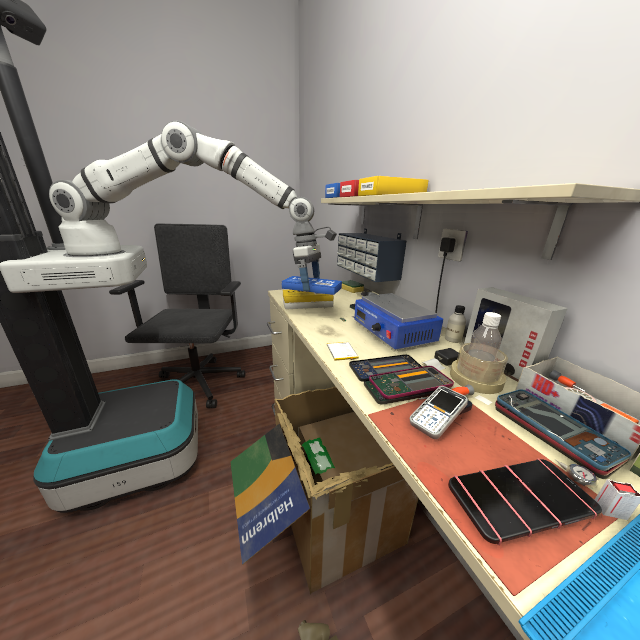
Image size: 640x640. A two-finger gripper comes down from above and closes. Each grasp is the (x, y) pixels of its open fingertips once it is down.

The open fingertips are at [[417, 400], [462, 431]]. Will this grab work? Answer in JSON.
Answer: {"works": true}

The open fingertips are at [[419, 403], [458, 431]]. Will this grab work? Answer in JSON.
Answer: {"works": true}

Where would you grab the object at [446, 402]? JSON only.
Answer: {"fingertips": [[418, 404], [459, 429]]}

